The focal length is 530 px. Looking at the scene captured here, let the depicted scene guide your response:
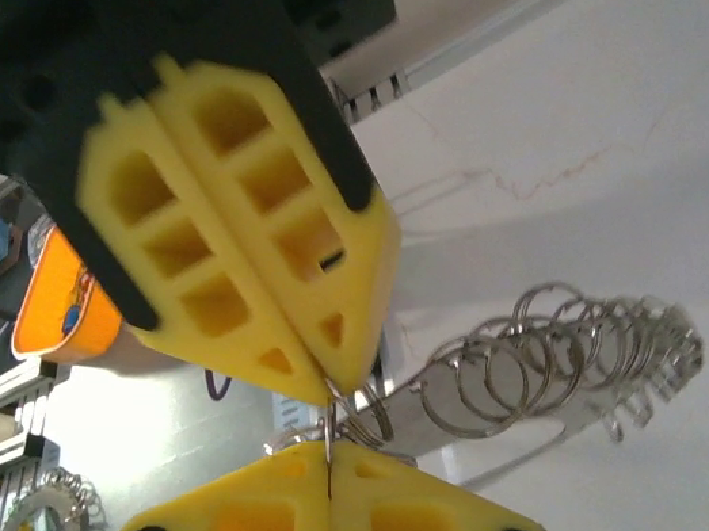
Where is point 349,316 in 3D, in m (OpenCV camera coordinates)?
(-0.001, 0.009, 0.096)

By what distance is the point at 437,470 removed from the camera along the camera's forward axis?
1.325 ft

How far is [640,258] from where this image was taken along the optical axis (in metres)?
0.400

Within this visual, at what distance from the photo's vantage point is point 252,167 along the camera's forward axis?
0.091 metres

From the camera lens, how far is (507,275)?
447mm

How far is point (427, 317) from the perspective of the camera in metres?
0.468

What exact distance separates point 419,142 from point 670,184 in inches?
9.42

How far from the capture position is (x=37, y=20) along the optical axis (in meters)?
0.087

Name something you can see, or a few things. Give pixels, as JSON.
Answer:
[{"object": "keyring", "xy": [326, 431]}]

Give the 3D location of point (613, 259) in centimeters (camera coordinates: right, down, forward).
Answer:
(19.4, -0.4, 40.9)

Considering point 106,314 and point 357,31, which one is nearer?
point 357,31

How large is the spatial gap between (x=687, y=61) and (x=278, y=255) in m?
0.487

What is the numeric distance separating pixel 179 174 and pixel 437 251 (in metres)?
0.418

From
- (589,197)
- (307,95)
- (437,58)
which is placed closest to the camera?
(307,95)

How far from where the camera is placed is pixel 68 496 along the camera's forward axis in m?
0.587

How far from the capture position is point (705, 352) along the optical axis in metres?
0.352

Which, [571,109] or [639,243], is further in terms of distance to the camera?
[571,109]

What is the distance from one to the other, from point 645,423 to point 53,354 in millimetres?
654
